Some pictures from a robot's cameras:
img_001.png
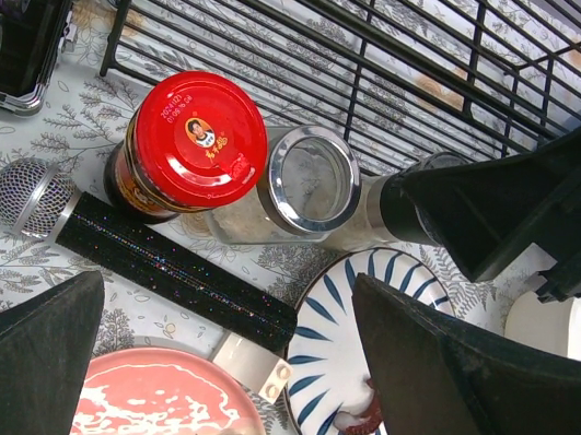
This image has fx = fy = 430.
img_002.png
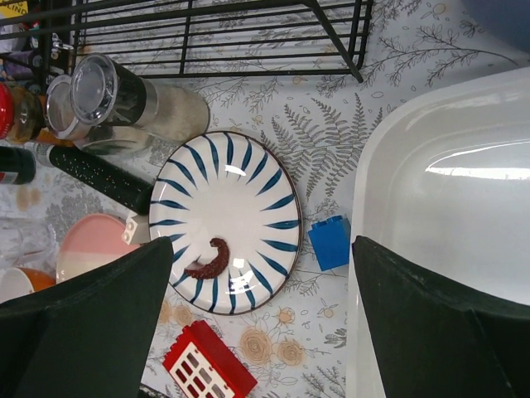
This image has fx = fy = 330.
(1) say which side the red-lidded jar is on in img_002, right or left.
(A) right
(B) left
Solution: (B) left
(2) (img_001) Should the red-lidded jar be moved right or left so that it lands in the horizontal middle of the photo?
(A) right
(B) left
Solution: (A) right
